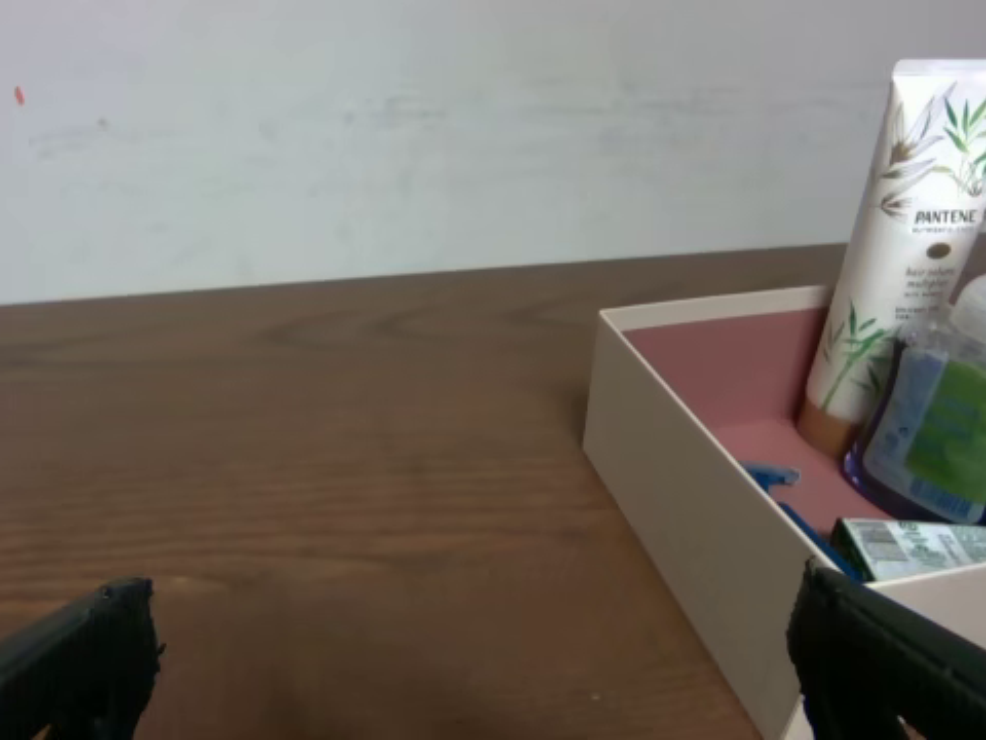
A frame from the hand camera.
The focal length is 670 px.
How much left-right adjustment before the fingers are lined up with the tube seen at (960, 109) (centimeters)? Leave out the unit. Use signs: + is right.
+22.4
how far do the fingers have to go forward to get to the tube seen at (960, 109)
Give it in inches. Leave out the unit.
9.8
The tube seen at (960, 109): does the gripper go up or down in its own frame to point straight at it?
up
